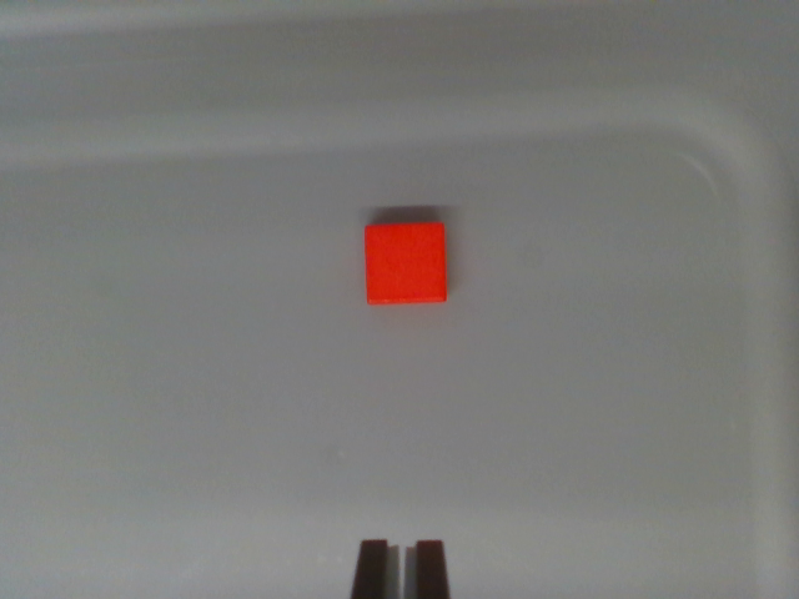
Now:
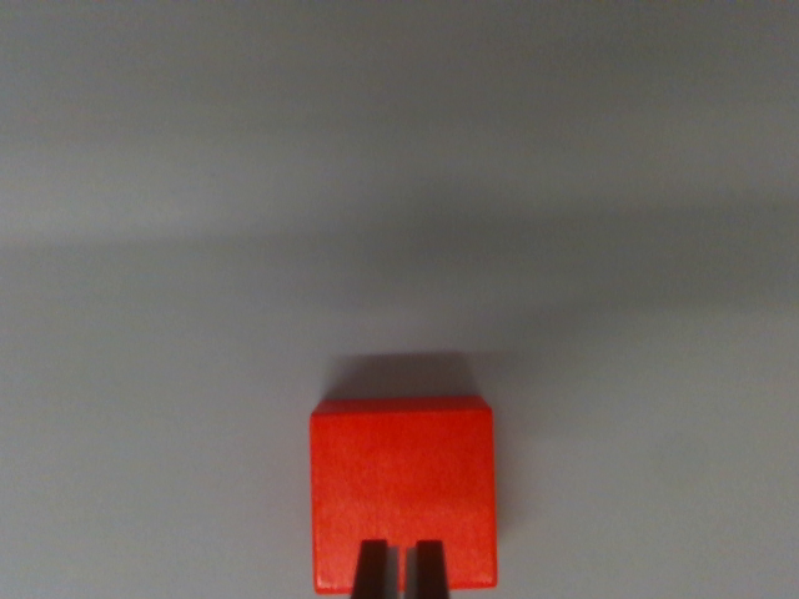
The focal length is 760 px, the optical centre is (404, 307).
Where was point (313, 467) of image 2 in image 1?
[366, 250]
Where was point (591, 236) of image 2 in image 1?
[490, 152]
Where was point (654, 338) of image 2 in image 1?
[520, 200]
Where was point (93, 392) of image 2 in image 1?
[265, 225]
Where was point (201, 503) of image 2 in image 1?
[313, 276]
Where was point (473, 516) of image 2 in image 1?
[436, 271]
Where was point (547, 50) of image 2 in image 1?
[469, 68]
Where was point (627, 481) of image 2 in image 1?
[508, 266]
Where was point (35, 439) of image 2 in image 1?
[239, 246]
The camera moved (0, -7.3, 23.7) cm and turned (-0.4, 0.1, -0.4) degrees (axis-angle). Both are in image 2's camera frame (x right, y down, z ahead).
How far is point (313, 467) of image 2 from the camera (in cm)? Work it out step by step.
In image 1: (366, 250)
Lens distortion: small
Corrected for the turn = (366, 250) rotated by (0.4, -0.1, 0.4) degrees = (365, 244)
Shift in y = 244 - 467 = -223 px
Pixels from centre = 244 - 307 = -63 px
Depth = (focal length * move down - pixels from centre * move ahead) / shift = (760 * (-7.3) - (-63) * 23.7) / (-223) = (-5548 - (-1493.1)) / (-223) = -4054.9 / (-223) = 18.2 cm
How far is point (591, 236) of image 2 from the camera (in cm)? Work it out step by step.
In image 1: (490, 152)
Lens distortion: small
Corrected for the turn = (490, 152) rotated by (0.4, -0.1, 0.4) degrees = (490, 147)
Shift in x = 490 - 591 = -101 px
Pixels from centre = 490 - 404 = 86 px
Depth = (focal length * move right - pixels from centre * move ahead) / shift = (760 * 0 - 86 * 23.7) / (-101) = (0 - 2038.2) / (-101) = -2038.2 / (-101) = 20.2 cm
